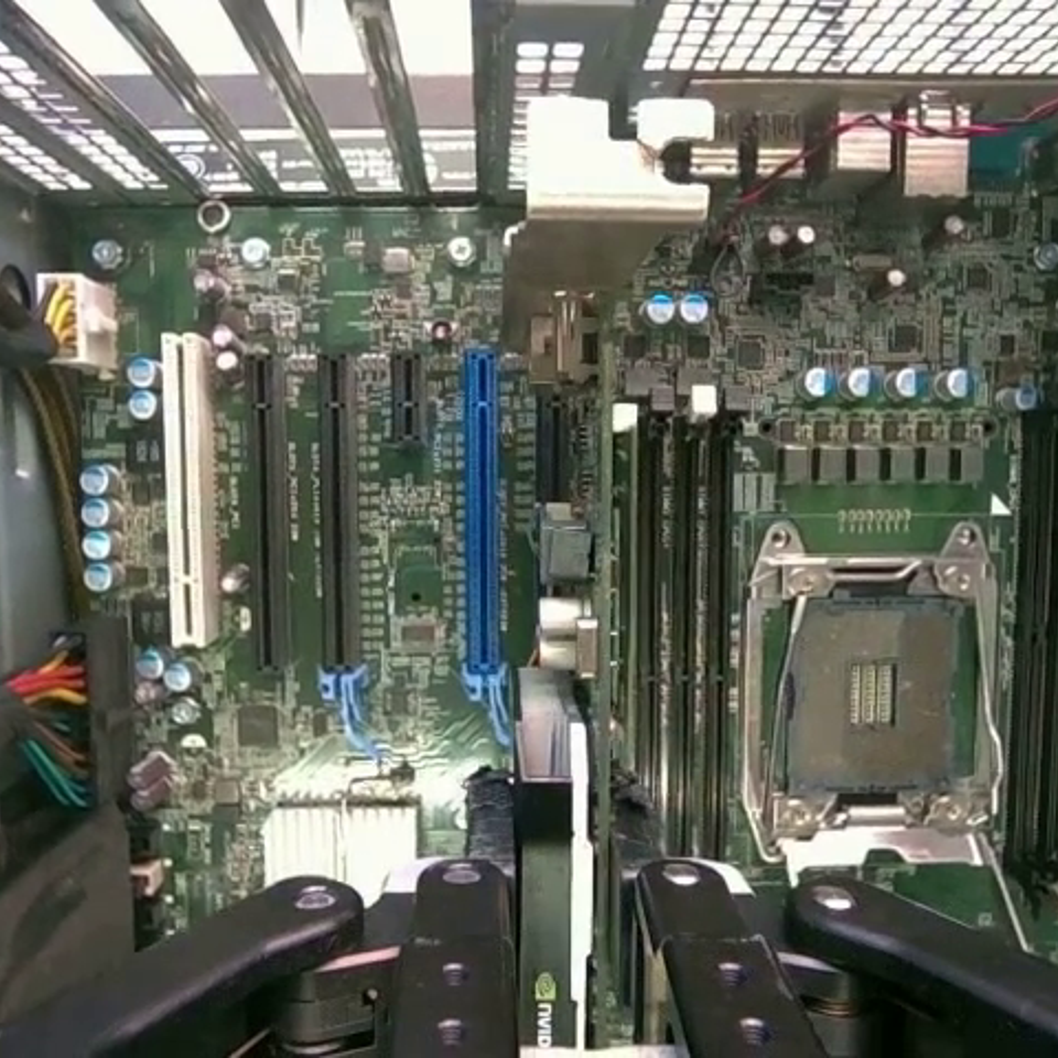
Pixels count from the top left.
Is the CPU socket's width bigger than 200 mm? No
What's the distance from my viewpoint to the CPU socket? 259 mm
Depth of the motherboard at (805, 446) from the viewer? 249 mm
